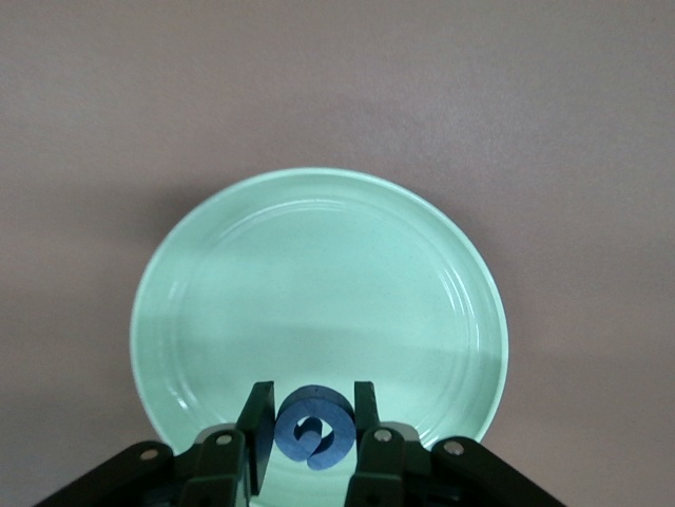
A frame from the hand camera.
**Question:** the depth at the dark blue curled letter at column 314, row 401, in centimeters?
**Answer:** approximately 14.6 cm

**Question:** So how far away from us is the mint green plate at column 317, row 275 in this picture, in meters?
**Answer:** approximately 0.227 m

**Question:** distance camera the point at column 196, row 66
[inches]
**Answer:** approximately 8.3 in

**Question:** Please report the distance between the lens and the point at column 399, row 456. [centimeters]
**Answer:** approximately 10.7 cm

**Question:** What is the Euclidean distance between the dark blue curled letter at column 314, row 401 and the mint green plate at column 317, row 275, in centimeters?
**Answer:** approximately 9.1 cm

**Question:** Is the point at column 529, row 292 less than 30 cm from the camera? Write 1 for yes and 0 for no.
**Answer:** 1

